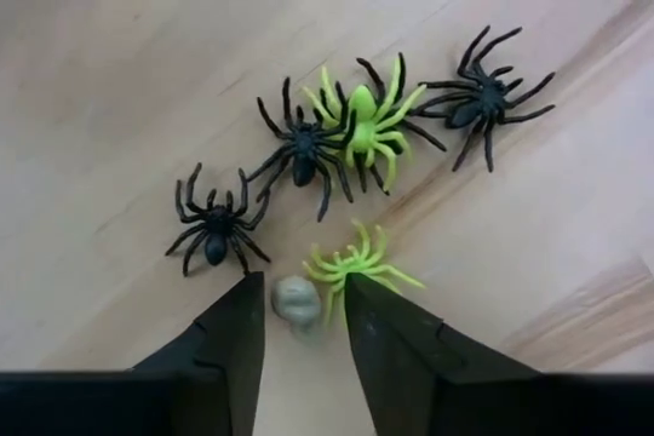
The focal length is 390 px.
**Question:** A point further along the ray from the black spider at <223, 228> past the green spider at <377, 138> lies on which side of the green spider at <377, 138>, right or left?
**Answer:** right

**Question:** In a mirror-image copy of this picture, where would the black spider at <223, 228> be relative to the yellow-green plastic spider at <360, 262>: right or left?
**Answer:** right

